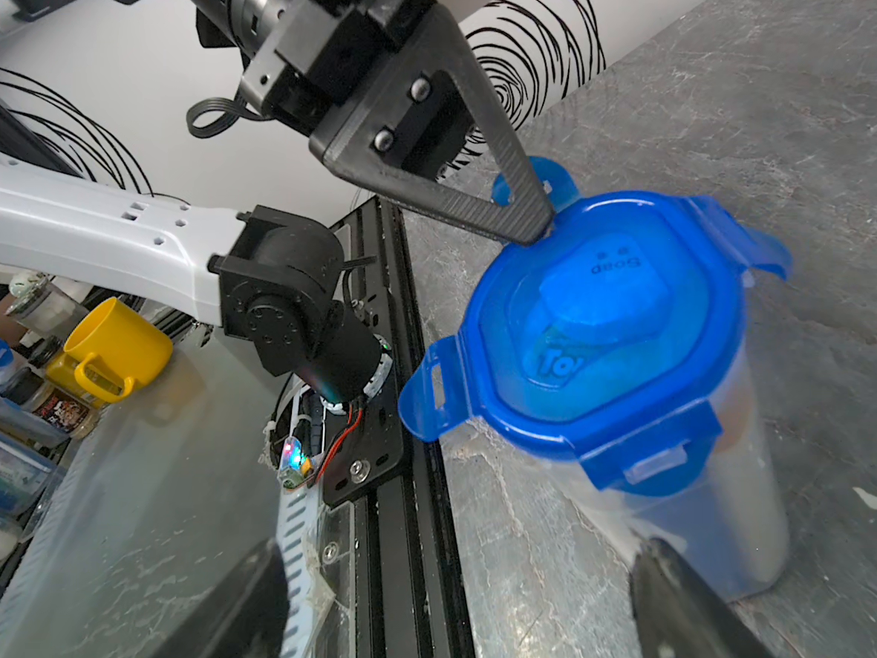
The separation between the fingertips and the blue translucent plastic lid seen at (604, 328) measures 7 cm.
